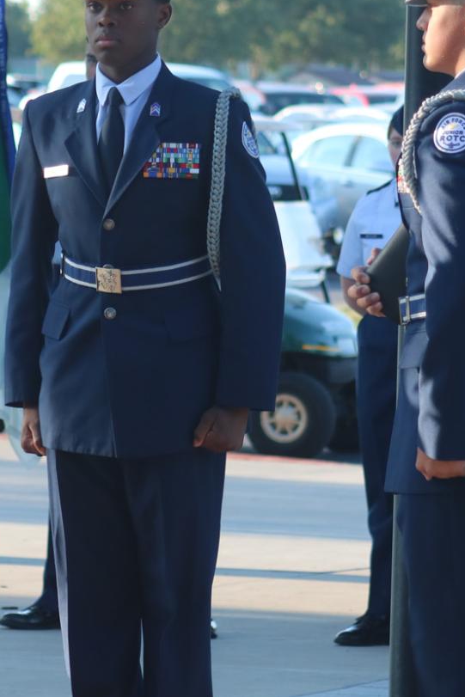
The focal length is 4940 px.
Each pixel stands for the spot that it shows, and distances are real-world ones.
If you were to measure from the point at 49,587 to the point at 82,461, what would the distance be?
20.5 feet

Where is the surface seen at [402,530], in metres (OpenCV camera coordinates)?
(0.36, 0.39, 10.53)

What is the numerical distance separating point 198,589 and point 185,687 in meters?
0.23

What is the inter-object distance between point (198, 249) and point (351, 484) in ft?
52.4

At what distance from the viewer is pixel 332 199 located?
60.0m

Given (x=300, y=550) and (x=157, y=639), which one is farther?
(x=300, y=550)

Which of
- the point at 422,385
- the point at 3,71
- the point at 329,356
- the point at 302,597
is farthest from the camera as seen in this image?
the point at 329,356

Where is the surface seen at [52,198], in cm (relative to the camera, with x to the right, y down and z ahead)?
(-43, -36, 1191)

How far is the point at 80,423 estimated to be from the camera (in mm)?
11525

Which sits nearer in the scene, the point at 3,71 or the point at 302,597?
the point at 3,71

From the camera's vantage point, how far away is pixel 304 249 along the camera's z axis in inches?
1504

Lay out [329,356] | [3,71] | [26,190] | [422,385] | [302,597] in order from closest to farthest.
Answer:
[422,385]
[26,190]
[3,71]
[302,597]
[329,356]

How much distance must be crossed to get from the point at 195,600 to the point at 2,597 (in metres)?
8.06

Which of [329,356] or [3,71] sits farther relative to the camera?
[329,356]

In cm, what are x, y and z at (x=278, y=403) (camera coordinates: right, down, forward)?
(29, 34, 3046)

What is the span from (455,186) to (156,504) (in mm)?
1851

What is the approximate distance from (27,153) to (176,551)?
1144 millimetres

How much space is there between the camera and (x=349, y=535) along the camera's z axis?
23.5 m

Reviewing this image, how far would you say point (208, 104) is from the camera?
38.2ft

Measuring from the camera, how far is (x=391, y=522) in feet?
57.2

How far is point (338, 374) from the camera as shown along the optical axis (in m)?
30.3

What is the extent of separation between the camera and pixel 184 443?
11418 mm

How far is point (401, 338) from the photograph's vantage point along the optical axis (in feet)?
35.5
